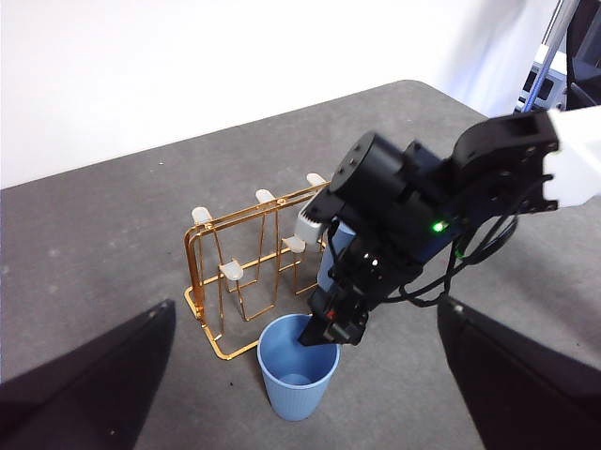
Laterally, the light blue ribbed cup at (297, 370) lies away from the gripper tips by 12 millimetres to the left.
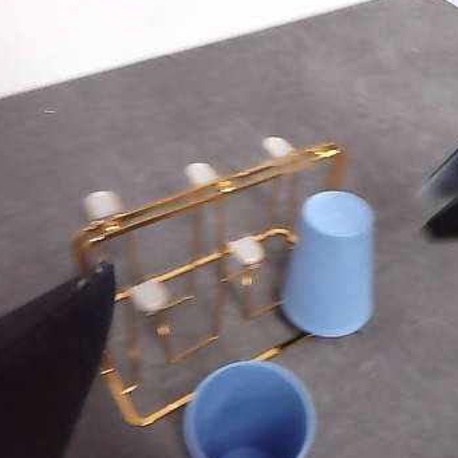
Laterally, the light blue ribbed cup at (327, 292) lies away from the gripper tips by 20 millimetres to the right.
